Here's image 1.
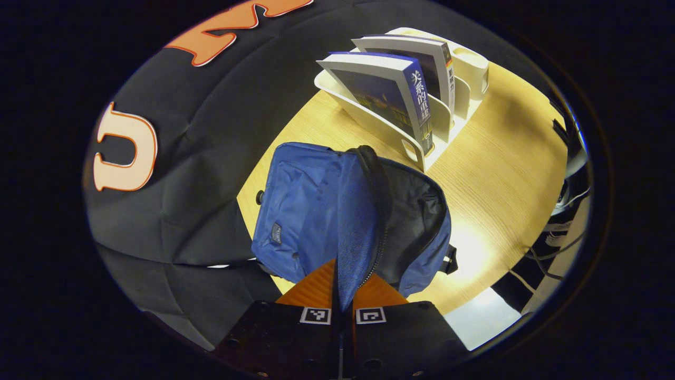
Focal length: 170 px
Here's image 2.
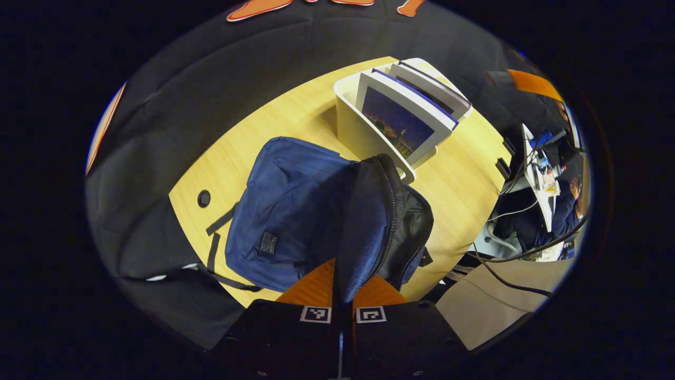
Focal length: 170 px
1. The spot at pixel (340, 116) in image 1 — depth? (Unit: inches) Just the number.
18.3
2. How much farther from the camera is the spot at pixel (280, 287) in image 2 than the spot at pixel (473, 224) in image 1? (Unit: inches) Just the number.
1.7
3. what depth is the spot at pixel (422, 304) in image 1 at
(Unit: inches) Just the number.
2.4
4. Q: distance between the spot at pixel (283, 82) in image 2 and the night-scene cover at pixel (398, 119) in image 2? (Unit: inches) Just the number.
14.4
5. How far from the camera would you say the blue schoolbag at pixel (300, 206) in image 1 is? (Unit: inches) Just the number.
14.7
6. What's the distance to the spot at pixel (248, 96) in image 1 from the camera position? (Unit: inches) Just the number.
13.9
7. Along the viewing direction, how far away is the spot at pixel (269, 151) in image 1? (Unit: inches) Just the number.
22.2
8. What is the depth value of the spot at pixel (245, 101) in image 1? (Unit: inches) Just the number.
14.3
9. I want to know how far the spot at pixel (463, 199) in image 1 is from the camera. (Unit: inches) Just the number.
10.2
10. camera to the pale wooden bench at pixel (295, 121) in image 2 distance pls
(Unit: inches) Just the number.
16.6
